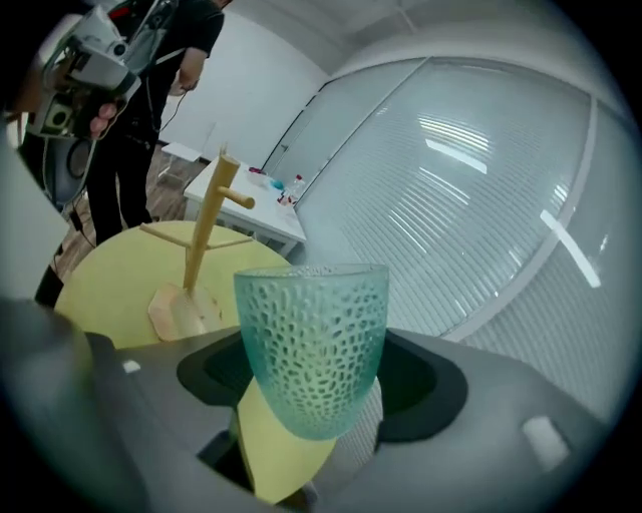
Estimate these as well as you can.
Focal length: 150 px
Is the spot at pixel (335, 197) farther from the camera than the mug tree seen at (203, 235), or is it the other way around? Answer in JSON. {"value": "spot at pixel (335, 197)"}
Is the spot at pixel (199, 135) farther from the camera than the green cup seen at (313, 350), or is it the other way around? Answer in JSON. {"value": "spot at pixel (199, 135)"}
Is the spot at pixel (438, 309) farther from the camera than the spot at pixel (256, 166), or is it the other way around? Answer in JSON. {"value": "spot at pixel (256, 166)"}
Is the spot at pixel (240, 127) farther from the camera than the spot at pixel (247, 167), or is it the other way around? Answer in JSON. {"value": "spot at pixel (240, 127)"}
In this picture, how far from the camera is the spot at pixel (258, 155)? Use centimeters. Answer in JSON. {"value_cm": 233.5}
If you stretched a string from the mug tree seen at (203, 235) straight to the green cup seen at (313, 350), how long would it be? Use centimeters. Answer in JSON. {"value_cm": 17.8}
